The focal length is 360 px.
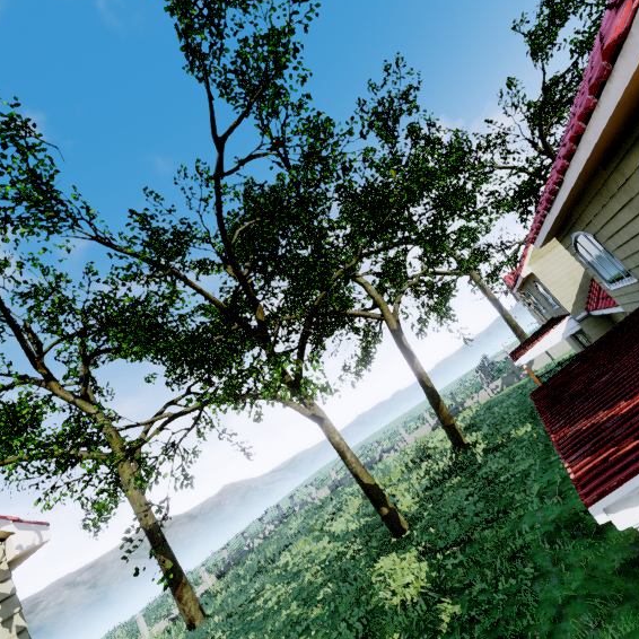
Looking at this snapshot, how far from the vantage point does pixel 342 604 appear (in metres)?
12.8

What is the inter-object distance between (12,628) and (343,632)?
8.70 meters

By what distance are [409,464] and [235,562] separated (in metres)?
21.5

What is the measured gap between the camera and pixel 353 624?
10.8 meters

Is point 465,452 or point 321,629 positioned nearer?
point 321,629

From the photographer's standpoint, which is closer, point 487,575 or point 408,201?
point 487,575

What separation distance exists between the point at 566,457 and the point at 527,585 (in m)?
5.62

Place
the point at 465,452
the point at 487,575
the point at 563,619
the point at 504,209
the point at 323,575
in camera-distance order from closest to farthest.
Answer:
the point at 563,619 → the point at 487,575 → the point at 323,575 → the point at 465,452 → the point at 504,209

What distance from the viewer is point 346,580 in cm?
1467

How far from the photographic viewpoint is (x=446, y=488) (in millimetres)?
17366

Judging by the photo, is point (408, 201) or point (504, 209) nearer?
point (408, 201)

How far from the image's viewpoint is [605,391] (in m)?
5.12

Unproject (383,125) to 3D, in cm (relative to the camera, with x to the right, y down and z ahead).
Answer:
(684, -2048, 3769)

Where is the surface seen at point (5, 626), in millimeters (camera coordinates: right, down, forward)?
(-4430, 4336, 5379)

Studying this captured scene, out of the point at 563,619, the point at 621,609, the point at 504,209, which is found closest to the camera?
the point at 621,609

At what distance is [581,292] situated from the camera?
15508 millimetres

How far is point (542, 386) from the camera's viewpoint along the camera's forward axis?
827cm

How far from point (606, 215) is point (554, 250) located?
36.0ft

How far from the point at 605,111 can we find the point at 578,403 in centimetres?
414

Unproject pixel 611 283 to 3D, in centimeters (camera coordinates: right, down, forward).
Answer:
(752, -91, 894)

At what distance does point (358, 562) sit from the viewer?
51.0 feet

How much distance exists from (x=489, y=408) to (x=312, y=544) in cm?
1673

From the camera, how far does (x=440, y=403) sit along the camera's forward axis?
882 inches
